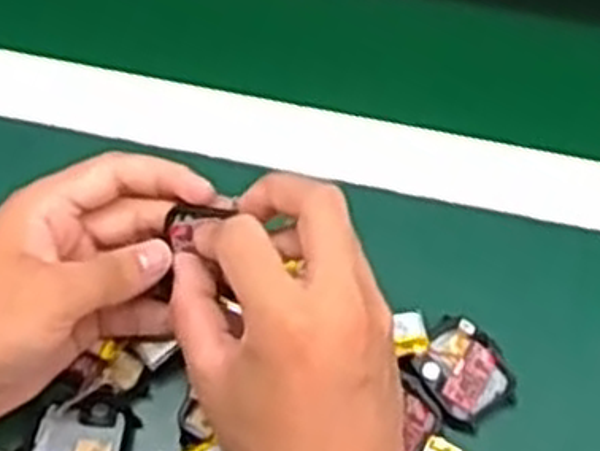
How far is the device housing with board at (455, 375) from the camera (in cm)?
48.1
